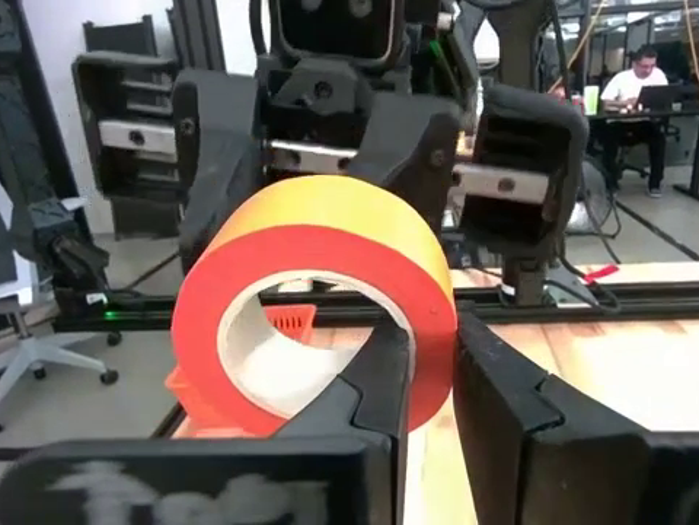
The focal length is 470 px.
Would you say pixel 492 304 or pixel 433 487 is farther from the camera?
pixel 492 304

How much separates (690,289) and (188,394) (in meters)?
0.60

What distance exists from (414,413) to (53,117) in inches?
133.55

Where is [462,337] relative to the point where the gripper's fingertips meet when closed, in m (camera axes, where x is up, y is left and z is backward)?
(0.003, -0.002, 0.017)

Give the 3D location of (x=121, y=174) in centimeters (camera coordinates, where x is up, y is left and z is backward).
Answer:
(3.5, 8.9, -19.4)

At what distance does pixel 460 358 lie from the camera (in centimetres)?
9.0

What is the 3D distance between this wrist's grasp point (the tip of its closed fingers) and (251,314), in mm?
47

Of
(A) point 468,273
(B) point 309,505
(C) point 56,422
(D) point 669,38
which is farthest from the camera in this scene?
(D) point 669,38

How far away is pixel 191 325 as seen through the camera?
4.12 inches

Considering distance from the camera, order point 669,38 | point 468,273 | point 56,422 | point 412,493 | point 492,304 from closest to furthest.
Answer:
point 412,493, point 492,304, point 468,273, point 56,422, point 669,38

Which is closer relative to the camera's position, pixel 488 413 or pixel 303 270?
pixel 488 413

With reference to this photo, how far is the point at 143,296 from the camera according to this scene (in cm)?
71.0

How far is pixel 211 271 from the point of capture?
0.10 metres

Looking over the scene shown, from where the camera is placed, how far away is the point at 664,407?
0.40 meters

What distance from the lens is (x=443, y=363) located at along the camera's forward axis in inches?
4.01

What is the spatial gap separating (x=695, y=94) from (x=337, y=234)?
188.41 inches

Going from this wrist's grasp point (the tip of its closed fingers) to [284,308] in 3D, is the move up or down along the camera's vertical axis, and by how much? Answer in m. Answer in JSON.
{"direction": "down", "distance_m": 0.035}

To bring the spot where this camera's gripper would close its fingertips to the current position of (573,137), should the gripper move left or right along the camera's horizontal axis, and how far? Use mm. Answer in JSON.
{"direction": "right", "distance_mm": 62}

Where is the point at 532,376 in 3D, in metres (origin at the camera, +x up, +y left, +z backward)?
(-0.018, -0.028, -0.071)

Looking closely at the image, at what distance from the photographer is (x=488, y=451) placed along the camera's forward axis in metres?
0.07

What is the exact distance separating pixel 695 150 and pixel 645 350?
13.636ft

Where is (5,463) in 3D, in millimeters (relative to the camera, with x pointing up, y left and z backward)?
(-682, 1165, -1717)

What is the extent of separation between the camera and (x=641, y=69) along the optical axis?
3540 mm

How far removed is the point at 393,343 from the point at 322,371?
48 millimetres

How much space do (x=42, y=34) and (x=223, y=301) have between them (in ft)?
12.65

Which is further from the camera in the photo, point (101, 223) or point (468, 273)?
point (101, 223)

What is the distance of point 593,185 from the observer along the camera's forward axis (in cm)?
298.9
